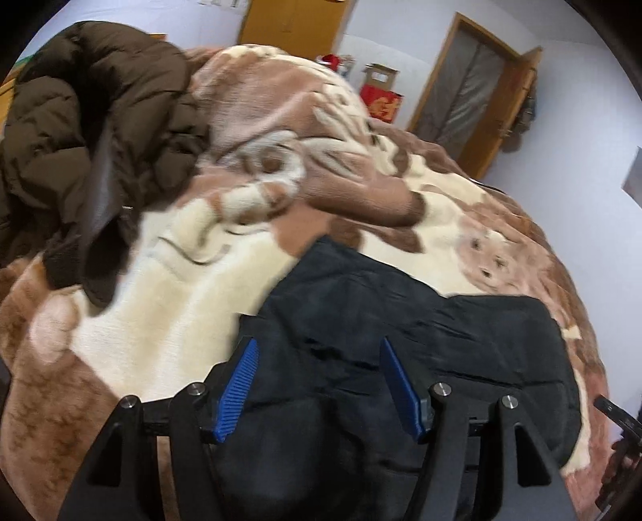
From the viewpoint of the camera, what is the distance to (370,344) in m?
0.17

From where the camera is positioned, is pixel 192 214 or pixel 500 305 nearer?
pixel 500 305

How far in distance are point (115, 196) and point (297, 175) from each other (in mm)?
275

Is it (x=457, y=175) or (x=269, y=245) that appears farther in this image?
(x=457, y=175)

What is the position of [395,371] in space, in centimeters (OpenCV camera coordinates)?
(3.0, 3.7, 8.6)

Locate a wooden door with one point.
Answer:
(500,115)

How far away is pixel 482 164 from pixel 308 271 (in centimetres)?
225.0

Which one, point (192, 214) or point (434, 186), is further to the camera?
point (434, 186)

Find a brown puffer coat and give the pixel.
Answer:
(80, 136)

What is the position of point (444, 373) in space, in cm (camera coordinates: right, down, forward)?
(10.3, 8.0, 16.8)

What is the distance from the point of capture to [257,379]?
142mm

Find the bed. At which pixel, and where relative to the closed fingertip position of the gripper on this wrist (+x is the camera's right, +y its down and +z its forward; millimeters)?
[193, 280], offset (-141, -28, 126)

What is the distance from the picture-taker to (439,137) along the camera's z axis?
234.8 centimetres

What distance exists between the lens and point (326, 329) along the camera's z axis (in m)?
0.17

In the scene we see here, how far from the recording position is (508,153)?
1684 mm

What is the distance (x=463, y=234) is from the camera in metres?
0.49

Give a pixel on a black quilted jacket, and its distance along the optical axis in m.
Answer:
(421, 340), 0.188 m

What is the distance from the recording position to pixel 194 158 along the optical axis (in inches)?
12.45

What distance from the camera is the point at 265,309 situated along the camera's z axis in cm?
18.1

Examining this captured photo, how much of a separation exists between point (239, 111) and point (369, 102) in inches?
84.67

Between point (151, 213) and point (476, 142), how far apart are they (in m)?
2.89
